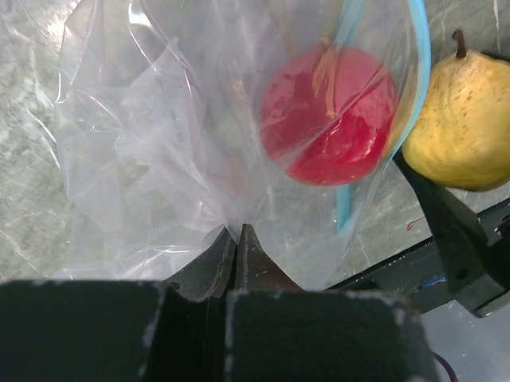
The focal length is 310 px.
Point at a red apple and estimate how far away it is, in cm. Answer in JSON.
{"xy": [330, 99], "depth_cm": 15.6}
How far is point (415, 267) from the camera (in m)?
0.331
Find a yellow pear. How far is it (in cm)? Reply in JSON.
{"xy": [457, 142], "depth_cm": 16.7}
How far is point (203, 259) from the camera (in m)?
0.098
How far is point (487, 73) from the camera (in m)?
0.156
